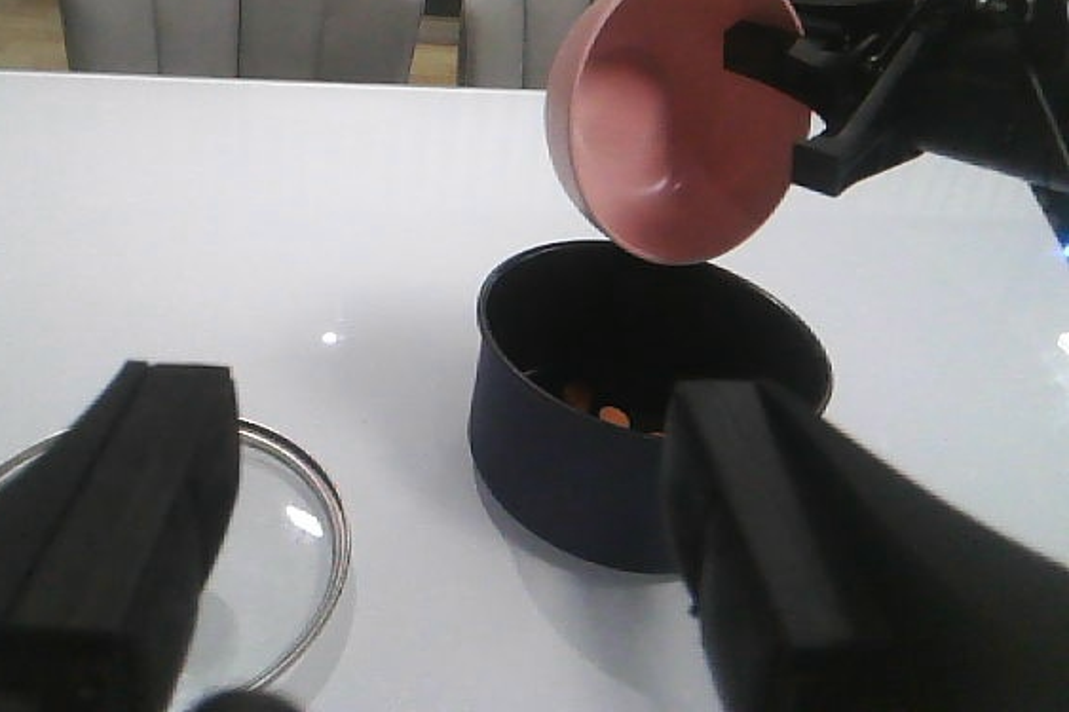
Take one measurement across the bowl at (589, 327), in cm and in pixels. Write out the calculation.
Actual size ~ 16.9 cm
Opposite edges: (504, 508), (722, 270)
Apparent size = sqrt((722 - 504)**2 + (508 - 270)**2) = 323 px
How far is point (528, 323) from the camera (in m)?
0.529
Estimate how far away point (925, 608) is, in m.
0.077
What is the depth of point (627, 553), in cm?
42.1
